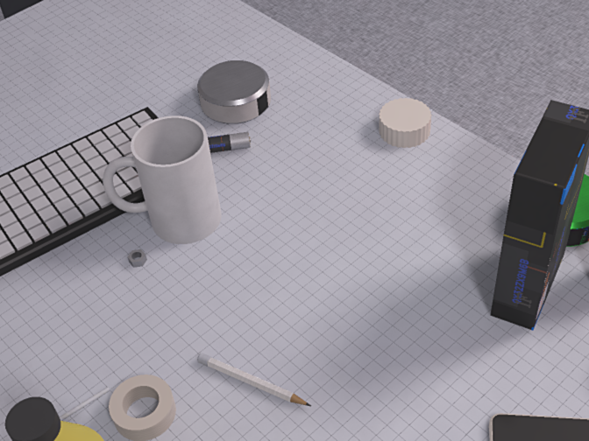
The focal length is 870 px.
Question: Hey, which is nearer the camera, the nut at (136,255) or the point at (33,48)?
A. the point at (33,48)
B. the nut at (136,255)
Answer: B.

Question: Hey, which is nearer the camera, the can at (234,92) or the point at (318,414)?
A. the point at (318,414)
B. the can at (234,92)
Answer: A.

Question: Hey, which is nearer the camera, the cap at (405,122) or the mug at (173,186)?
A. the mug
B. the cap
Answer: A.

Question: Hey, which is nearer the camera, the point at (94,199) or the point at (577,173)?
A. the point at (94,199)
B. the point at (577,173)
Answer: B.

